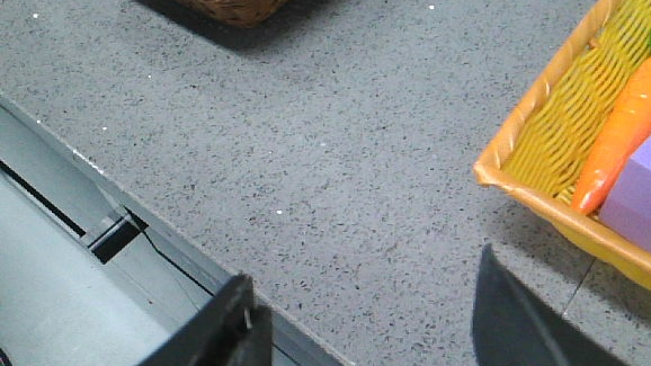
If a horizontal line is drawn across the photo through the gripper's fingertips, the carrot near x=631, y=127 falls above it.
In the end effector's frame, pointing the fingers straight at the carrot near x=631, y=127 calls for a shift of 16.4 centimeters to the right and 3.1 centimeters down.
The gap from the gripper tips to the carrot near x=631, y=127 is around 28.5 centimeters.
